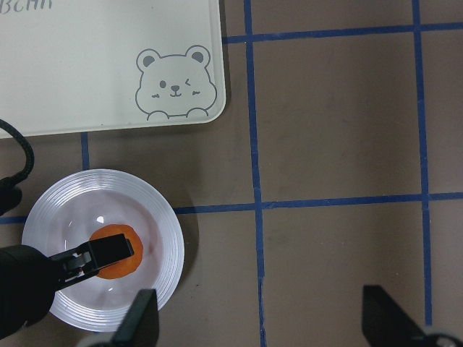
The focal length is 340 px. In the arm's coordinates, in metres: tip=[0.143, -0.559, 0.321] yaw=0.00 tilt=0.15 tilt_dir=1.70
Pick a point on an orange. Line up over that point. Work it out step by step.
Orange: at (127, 265)
Where the gripper would land: (247, 222)
Offset right in the image ≈ -0.153 m
Offset up in the image ≈ -0.045 m
Image right, in the arm's axes = (cos(yaw), sin(yaw)) = (cos(0.00), sin(0.00)) = (1.000, 0.000)
Image up, in the arm's axes = (-sin(yaw), cos(yaw)) = (0.000, 1.000)
Move = offset right × image right + offset up × image up = -0.153 × (1.000, 0.000) + (-0.045) × (0.000, 1.000) = (-0.153, -0.045) m
Target = tip + move = (0.143, -0.559) + (-0.153, -0.045) = (-0.010, -0.604) m
Distance to move = √((-0.153)² + (-0.045)²) = 0.159 m
Already lined up (within 0.02 m)? 0.159 ≥ 0.02, so no
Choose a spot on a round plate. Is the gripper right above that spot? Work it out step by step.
Round plate: at (89, 200)
Where the gripper would land: (247, 222)
Offset right in the image ≈ -0.218 m
Offset up in the image ≈ 0.037 m
Image right, in the arm's axes = (cos(yaw), sin(yaw)) = (cos(0.00), sin(0.00)) = (1.000, 0.000)
Image up, in the arm's axes = (-sin(yaw), cos(yaw)) = (0.000, 1.000)
Move = offset right × image right + offset up × image up = -0.218 × (1.000, 0.000) + 0.037 × (0.000, 1.000) = (-0.218, 0.037) m
Target = tip + move = (0.143, -0.559) + (-0.218, 0.037) = (-0.075, -0.522) m
Distance to move = √((-0.218)² + 0.037²) = 0.221 m
Lined up (within 0.02 m)? 0.221 ≥ 0.02, so no
